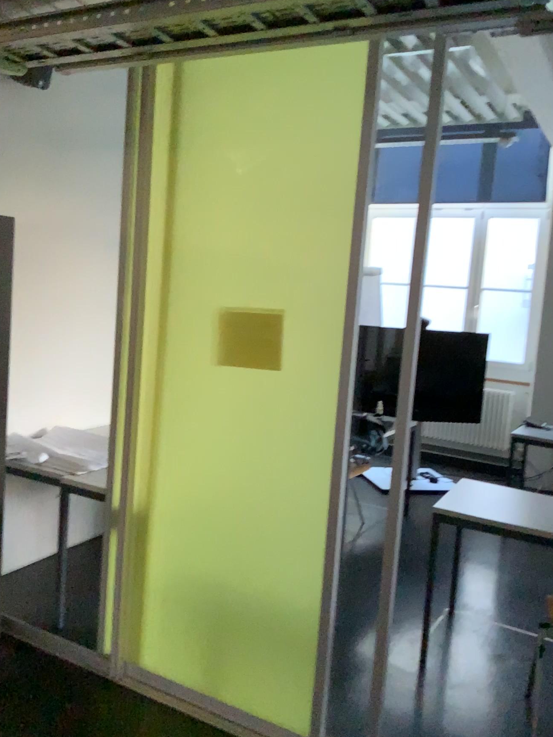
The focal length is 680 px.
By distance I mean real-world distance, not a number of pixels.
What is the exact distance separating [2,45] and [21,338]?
187 cm

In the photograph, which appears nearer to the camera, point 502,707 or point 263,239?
point 263,239

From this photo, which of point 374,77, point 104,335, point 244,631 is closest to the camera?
point 374,77

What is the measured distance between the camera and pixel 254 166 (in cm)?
244

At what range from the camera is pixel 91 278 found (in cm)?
420

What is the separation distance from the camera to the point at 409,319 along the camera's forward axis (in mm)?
2222

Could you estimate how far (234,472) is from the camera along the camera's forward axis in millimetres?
2561

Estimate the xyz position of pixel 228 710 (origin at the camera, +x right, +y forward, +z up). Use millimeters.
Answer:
(-184, 2635, -1313)

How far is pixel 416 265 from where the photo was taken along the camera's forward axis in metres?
2.19

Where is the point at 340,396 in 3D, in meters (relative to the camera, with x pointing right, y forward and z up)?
(0.22, 2.34, -0.09)

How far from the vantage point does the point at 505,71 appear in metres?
3.85

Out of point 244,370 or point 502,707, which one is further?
point 502,707

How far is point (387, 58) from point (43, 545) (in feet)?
10.6

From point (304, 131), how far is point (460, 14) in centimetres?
91

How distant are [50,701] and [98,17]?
245 cm

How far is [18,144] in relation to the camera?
3451 millimetres

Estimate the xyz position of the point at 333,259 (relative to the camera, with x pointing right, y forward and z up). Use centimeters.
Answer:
(20, 232, 38)

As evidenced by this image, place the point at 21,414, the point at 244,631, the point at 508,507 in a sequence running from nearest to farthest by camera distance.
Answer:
1. the point at 244,631
2. the point at 508,507
3. the point at 21,414

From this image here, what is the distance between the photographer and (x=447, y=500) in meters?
3.24

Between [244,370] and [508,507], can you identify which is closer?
[244,370]

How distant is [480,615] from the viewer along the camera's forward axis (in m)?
3.68

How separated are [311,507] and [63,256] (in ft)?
7.62

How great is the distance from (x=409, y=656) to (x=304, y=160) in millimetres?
2326
